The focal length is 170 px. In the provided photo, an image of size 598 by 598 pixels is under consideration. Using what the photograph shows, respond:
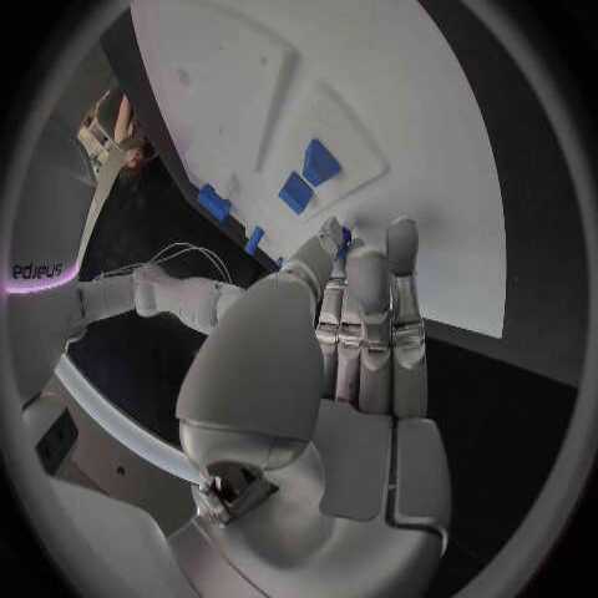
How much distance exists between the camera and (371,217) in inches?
4.63

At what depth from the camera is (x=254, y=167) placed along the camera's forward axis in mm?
134

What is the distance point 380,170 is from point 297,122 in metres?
0.053

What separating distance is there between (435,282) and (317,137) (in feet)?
0.439

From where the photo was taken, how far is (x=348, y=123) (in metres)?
0.065

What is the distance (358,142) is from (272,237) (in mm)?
209

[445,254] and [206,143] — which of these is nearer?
[445,254]

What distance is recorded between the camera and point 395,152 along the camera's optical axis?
66mm

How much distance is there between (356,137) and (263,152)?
85mm

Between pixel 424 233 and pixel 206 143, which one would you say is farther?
pixel 206 143

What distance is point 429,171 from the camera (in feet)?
0.201

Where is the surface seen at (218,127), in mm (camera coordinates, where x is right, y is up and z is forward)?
(-74, 121, 108)

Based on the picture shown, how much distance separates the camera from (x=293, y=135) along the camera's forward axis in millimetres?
87

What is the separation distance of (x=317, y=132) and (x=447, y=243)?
0.334ft

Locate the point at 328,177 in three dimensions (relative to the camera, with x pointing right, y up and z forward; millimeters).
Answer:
(16, 57, 87)

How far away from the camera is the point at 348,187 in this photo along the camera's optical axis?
0.098 m

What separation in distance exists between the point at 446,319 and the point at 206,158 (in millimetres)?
317

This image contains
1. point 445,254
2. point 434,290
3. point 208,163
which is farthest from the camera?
point 208,163

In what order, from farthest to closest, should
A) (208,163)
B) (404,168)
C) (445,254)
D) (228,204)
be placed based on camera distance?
(228,204)
(208,163)
(445,254)
(404,168)

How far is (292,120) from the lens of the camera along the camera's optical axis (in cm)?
8.2

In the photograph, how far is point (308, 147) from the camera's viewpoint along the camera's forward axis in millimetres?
84

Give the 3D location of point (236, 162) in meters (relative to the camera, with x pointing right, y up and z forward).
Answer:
(-0.069, 0.115, 0.147)
